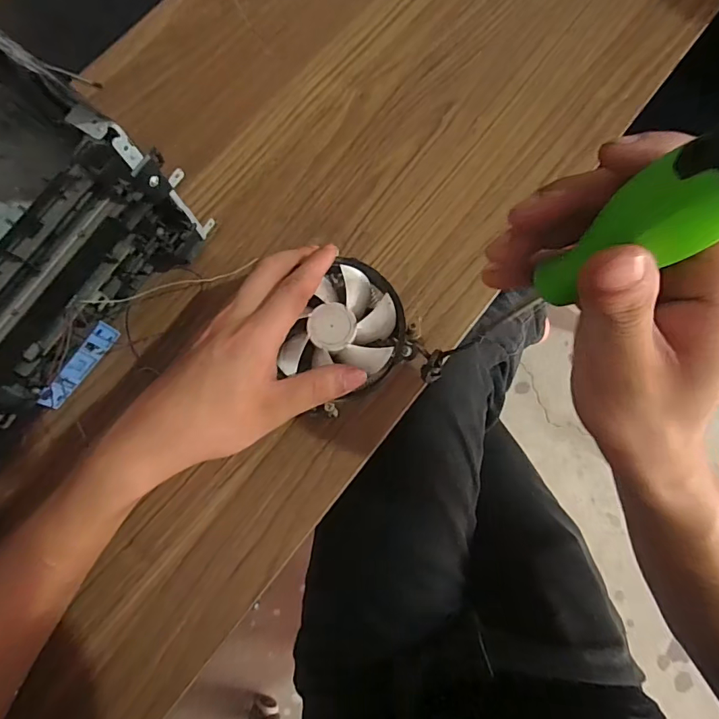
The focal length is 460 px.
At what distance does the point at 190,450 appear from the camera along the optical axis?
246 mm

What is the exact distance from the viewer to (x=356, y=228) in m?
0.375

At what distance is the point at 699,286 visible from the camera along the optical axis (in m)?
0.160

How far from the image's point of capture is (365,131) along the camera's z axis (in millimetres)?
394

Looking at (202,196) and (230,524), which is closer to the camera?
(230,524)

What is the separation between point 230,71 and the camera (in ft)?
1.334

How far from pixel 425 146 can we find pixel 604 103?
0.550 feet

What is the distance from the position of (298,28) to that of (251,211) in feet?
0.639

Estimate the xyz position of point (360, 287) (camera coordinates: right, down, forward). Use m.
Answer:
(0.000, -0.049, 0.301)

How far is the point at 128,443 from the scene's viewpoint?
23.8 centimetres

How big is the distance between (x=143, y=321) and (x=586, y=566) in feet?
1.486

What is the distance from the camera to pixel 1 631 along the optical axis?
246 millimetres

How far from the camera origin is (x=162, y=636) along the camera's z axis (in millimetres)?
315

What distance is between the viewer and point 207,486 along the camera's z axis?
335 mm

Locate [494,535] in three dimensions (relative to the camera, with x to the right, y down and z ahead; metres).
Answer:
(0.131, 0.169, 0.457)

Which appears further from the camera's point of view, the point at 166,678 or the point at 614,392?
the point at 166,678

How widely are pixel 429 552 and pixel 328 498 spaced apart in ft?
0.447

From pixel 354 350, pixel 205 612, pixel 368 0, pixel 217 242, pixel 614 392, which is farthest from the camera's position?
pixel 368 0

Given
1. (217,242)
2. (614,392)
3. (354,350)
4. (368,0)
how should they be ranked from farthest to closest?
(368,0) → (217,242) → (354,350) → (614,392)

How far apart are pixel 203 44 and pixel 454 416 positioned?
0.419 metres

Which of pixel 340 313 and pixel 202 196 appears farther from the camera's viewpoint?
pixel 202 196

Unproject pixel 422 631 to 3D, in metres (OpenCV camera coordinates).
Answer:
(0.054, 0.234, 0.412)

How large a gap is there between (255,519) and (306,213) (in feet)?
0.800
